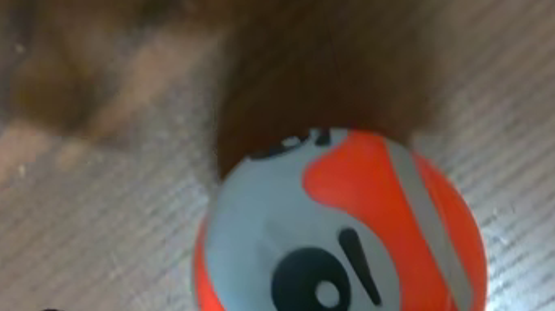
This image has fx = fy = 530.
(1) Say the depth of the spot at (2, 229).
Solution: 14.1 centimeters
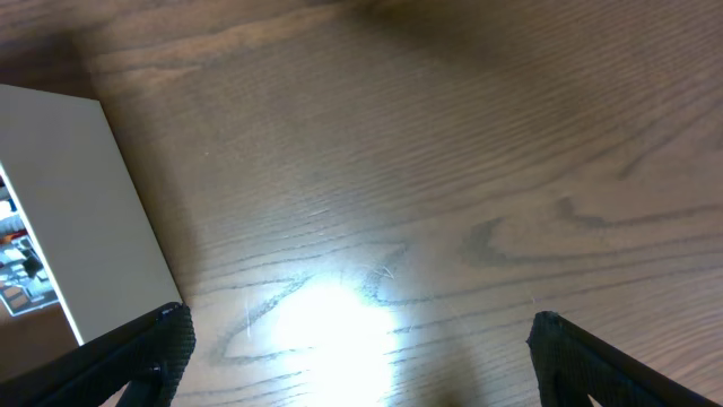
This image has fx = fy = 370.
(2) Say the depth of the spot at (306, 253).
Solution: 29.7 centimeters
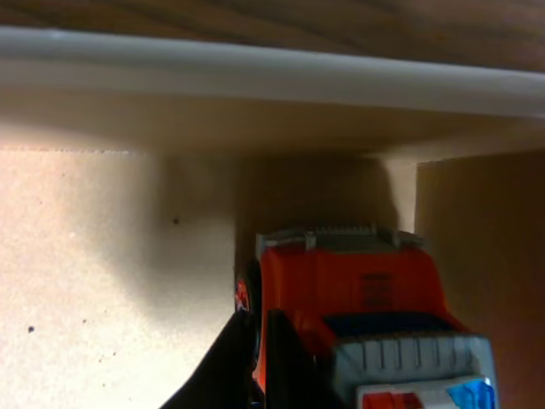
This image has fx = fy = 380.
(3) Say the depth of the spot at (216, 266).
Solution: 14.1 centimeters
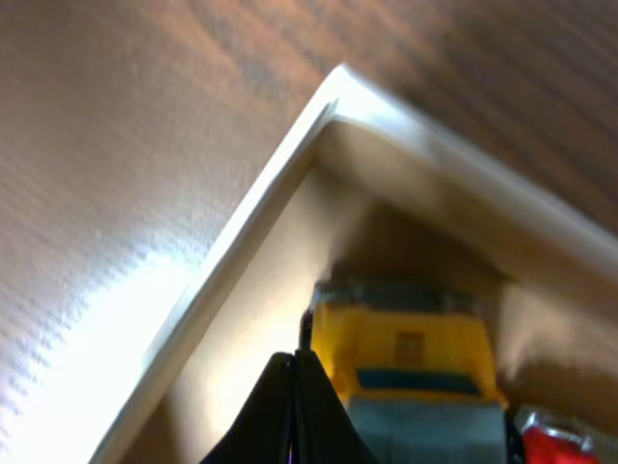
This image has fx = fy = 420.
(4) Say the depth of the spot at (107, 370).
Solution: 17.0 centimeters
